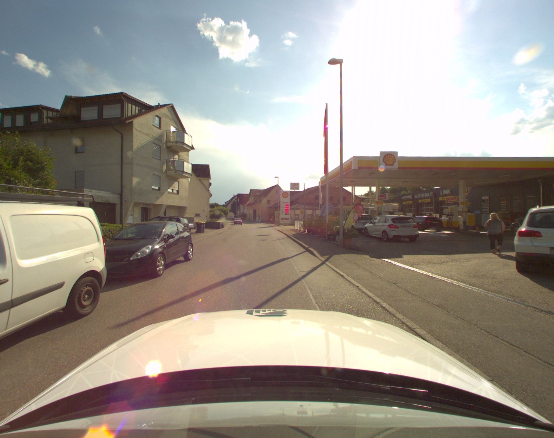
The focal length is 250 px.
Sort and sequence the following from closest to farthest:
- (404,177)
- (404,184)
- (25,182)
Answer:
(25,182)
(404,177)
(404,184)

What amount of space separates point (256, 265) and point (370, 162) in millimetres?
12763

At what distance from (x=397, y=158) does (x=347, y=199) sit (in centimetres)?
4968

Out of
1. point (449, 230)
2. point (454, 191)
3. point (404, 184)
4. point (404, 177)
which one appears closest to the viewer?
point (404, 177)

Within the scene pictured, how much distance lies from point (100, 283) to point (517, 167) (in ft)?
79.8

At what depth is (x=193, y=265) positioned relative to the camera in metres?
7.95

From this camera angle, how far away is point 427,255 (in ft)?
30.9

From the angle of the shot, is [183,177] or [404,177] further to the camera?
[183,177]

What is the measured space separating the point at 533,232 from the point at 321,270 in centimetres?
495

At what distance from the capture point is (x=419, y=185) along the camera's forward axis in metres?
26.9

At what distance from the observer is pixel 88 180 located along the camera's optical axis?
1913cm

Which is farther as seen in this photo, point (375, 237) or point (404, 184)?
point (404, 184)

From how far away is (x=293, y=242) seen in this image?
14.7 meters

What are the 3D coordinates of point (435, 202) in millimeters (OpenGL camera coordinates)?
(20314, 2193, -33311)

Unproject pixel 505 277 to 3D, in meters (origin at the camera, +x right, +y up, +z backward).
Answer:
(5.28, -1.34, -6.10)

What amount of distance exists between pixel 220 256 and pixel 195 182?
30.6 m

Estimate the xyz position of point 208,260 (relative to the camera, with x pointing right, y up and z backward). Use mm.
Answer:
(-2529, -1496, -8930)

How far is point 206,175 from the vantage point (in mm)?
38453

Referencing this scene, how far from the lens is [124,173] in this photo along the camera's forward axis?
18.6 metres

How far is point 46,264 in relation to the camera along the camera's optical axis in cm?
307

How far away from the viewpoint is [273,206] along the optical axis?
223ft

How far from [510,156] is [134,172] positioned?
2734 centimetres
